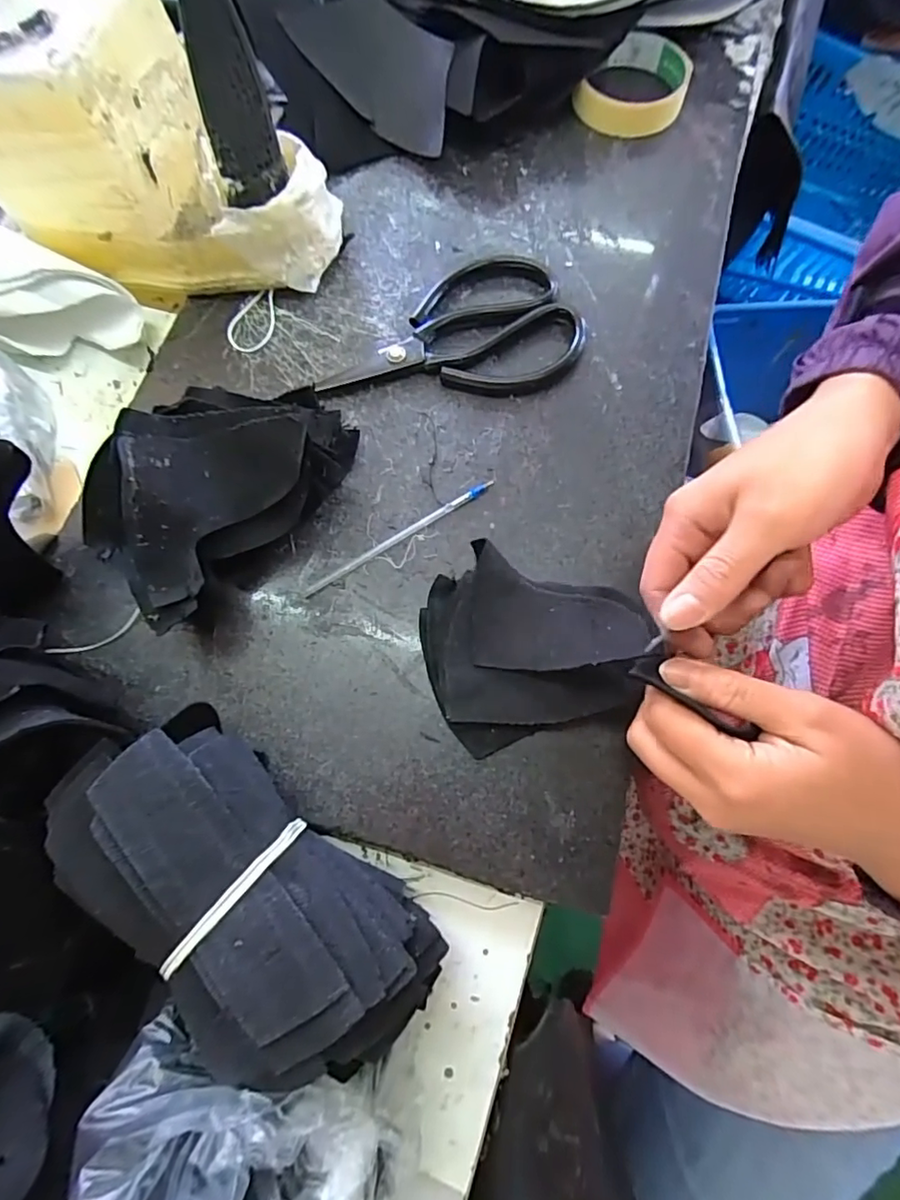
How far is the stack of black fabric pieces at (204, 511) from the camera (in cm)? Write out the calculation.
Edges: (101, 555), (308, 388)
Real size across the line of sight ≈ 14.0 cm
Size in pixels = √((308 − 101)² + (555 − 388)²) = 266 px
Focal length ≈ 550 px
Depth = focal length × real size ÷ size in pixels = 550 × 14.0 ÷ 266 = 28.9 cm
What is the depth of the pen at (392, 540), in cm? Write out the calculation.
Edges: (302, 596), (493, 482)
Real size across the line of sight ≈ 12.8 cm
Size in pixels = √((493 − 302)² + (596 − 482)²) = 222 px
Depth = focal length × real size ÷ size in pixels = 550 × 12.8 ÷ 222 = 31.7 cm
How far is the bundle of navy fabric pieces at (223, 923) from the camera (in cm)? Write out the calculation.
Edges: (101, 741), (363, 1063)
Real size across the line of sight ≈ 17.5 cm
Size in pixels = √((363 − 101)² + (1063 − 741)²) = 415 px
Depth = focal length × real size ÷ size in pixels = 550 × 17.5 ÷ 415 = 23.2 cm
